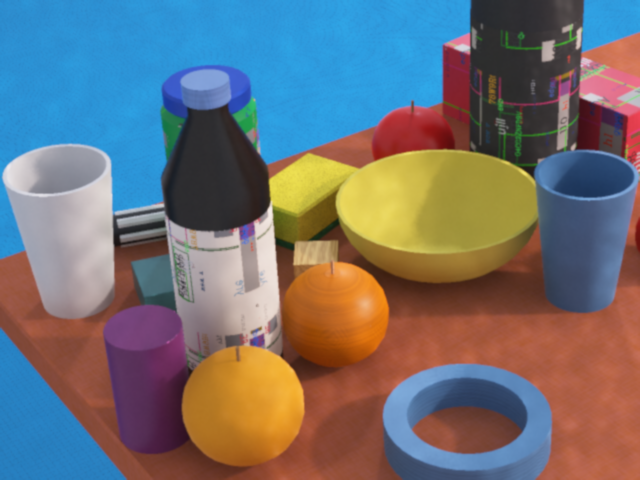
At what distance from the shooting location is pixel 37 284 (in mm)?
1028

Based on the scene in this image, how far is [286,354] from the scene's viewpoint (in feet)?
3.208

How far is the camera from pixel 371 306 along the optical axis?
3.053 feet

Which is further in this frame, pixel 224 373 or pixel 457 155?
pixel 457 155

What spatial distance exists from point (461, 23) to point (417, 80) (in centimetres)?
30.4

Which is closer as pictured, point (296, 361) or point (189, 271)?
point (189, 271)

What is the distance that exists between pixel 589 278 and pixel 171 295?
0.989ft

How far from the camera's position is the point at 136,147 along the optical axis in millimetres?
2646

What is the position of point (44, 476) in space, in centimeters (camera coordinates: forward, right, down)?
(185.3, -36.8, 31.6)

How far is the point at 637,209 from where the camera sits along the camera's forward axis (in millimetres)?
1121

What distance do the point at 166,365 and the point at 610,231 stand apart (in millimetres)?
323

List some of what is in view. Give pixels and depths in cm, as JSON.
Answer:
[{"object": "cup", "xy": [583, 225], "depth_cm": 95.4}, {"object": "sponge", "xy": [306, 199], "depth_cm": 109.0}]

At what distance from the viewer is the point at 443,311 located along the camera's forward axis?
1013 mm

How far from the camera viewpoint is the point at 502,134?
43.35 inches

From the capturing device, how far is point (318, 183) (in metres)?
1.111

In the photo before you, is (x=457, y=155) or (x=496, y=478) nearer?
(x=496, y=478)

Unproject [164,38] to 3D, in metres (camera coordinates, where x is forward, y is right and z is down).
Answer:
(3.085, -0.346, -0.448)

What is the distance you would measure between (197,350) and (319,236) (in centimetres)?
20.8
